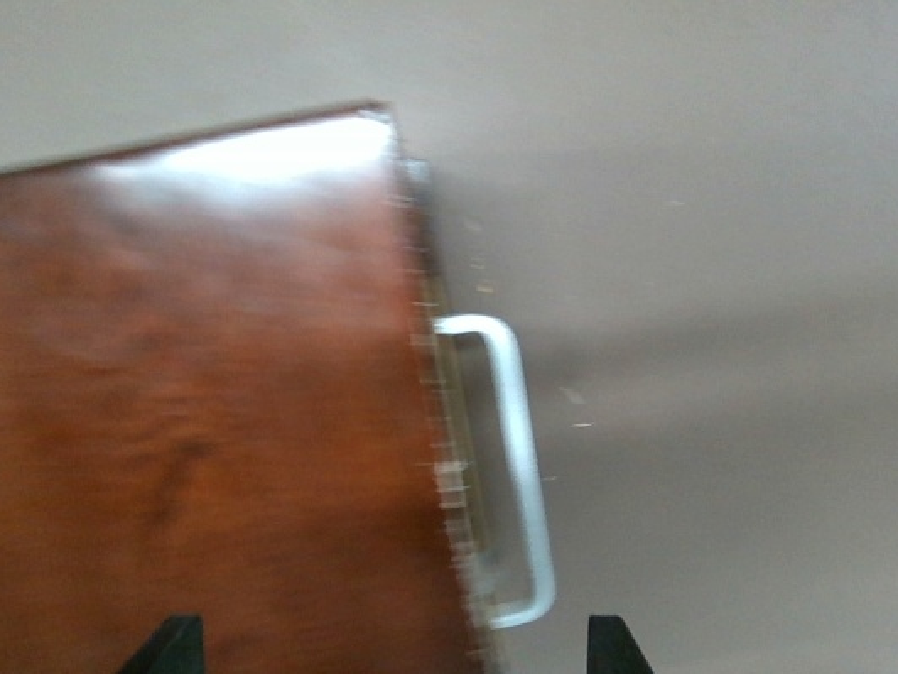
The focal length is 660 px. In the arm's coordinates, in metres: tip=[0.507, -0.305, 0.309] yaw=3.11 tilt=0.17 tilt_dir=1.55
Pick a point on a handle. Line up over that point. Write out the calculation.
Handle: at (524, 472)
Going straight down, the gripper lands at: (410, 470)
Offset right in the image ≈ 0.074 m
Offset up in the image ≈ -0.088 m
Image right, in the arm's axes = (cos(yaw), sin(yaw)) = (cos(3.11), sin(3.11)) = (-1.000, 0.032)
Image up, in the arm's axes = (-sin(yaw), cos(yaw)) = (-0.032, -1.000)
Move = offset right · image right + offset up · image up = 0.074 · (-1.000, 0.032) + (-0.088) · (-0.032, -1.000) = (-0.071, 0.090) m
Goal = tip + move = (0.507, -0.305) + (-0.071, 0.090) = (0.436, -0.215) m
Distance to move = √((-0.071)² + 0.090²) = 0.115 m
Lined up before the move (within 0.02 m)? 0.115 ≥ 0.02, so no
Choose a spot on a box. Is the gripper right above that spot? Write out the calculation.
Box: at (162, 462)
Going straight down, the gripper lands at: (410, 470)
Offset right in the image ≈ -0.101 m
Offset up in the image ≈ 0.006 m
Image right, in the arm's axes = (cos(yaw), sin(yaw)) = (cos(3.11), sin(3.11)) = (-1.000, 0.032)
Image up, in the arm's axes = (-sin(yaw), cos(yaw)) = (-0.032, -1.000)
Move = offset right · image right + offset up · image up = -0.101 · (-1.000, 0.032) + 0.006 · (-0.032, -1.000) = (0.101, -0.009) m
Goal = tip + move = (0.507, -0.305) + (0.101, -0.009) = (0.608, -0.314) m
Distance to move = √(0.101² + (-0.009)²) = 0.101 m
Lined up (within 0.02 m)? 0.101 ≥ 0.02, so no
